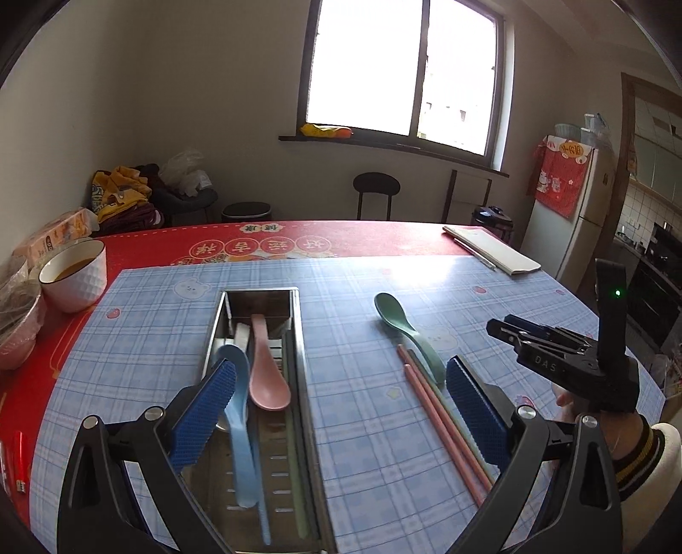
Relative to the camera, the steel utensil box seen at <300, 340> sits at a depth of 24.1 cm.
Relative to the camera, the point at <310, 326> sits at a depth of 31.7 cm.
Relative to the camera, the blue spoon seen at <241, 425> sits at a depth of 17.4 cm.
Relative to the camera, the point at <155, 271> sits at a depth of 38.2 cm.
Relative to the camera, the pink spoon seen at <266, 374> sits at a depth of 23.1 cm.
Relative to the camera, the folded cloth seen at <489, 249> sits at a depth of 59.0 cm.
